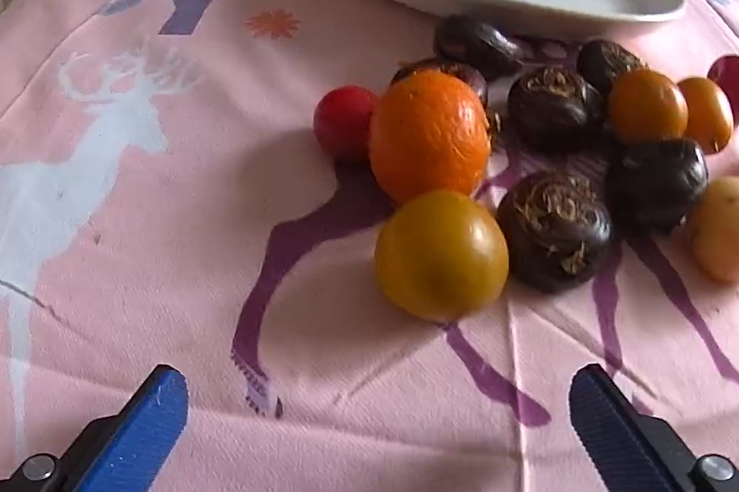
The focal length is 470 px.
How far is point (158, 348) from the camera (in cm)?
13.1
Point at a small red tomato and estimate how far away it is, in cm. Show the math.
Position in the image: (343, 113)
Edge pixels: (336, 159), (349, 86)
Size in pixels = sqrt((349 - 336)**2 + (159 - 86)**2) = 74 px
Actual size ~ 2.8 cm
Depth = focal length * actual size / size in pixels = 470 * 2.8 / 74 = 17.8 cm
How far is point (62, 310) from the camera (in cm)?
13.6
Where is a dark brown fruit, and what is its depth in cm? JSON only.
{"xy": [654, 182], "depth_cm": 13.9}
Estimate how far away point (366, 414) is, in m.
0.122
